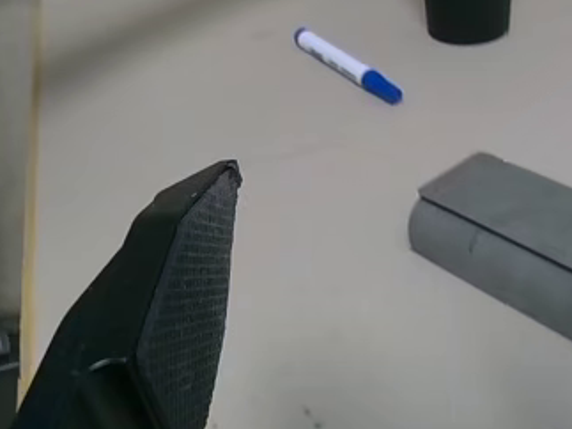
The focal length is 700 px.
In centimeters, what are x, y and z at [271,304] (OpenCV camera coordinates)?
(-0.5, 3.8, 30.7)

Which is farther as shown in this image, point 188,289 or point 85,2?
point 85,2

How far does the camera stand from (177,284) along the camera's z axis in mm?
101

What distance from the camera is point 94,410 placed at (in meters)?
0.085

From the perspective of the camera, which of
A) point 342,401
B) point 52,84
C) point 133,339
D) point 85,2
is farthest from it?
point 85,2

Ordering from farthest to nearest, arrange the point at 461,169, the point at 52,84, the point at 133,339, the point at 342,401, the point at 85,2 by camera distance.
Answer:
the point at 85,2, the point at 52,84, the point at 461,169, the point at 342,401, the point at 133,339

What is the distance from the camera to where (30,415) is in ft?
0.263

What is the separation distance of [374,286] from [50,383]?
0.231 metres

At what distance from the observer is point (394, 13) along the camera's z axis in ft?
1.797

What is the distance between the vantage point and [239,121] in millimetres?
441

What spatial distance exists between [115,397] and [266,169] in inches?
12.20

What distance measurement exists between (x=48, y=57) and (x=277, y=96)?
21.2 centimetres

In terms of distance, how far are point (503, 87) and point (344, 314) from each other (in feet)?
0.700

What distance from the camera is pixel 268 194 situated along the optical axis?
37.4cm

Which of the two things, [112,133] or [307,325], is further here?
[112,133]

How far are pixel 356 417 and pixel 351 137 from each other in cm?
19.4

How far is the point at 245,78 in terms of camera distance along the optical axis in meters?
0.489

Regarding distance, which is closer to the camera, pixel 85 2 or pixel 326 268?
pixel 326 268

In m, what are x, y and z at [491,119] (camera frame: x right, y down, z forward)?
(0.121, -0.056, 0.398)

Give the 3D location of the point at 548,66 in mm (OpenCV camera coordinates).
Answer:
(175, -98, 440)

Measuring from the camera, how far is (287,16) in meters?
0.572

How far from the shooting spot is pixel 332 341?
28.4 centimetres

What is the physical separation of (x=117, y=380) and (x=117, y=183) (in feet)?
1.077
